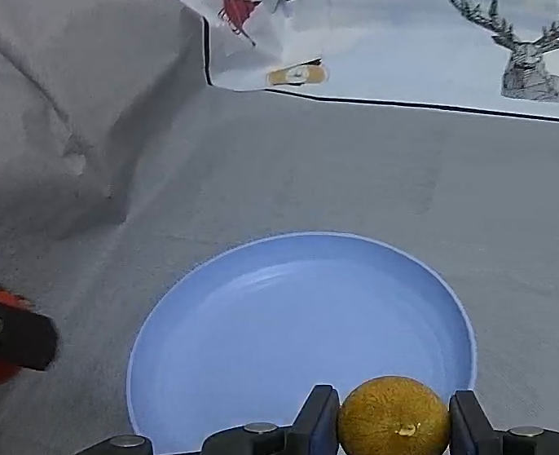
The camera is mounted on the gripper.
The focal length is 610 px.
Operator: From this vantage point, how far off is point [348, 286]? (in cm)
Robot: 38.1 cm
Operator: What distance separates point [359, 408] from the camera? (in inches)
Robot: 4.9 in
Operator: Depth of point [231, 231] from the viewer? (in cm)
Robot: 46.0 cm
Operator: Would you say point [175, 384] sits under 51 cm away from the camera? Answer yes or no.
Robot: Yes
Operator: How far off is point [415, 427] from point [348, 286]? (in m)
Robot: 0.262 m
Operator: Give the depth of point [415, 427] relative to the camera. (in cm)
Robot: 12.0 cm
